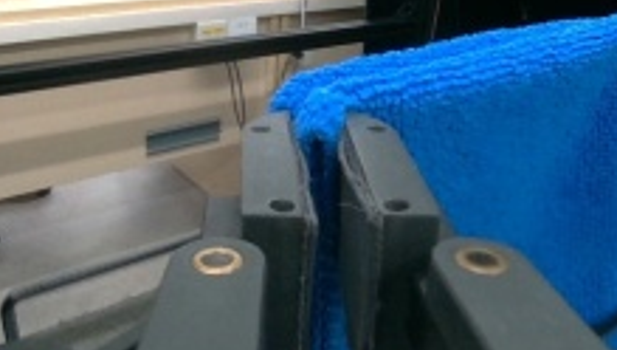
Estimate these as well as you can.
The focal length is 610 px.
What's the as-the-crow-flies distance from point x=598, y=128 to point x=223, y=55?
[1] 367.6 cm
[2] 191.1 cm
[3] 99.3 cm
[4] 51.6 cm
3
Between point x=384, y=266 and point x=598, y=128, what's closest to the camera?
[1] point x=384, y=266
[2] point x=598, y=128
1
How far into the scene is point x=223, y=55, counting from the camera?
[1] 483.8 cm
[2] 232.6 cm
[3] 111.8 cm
3
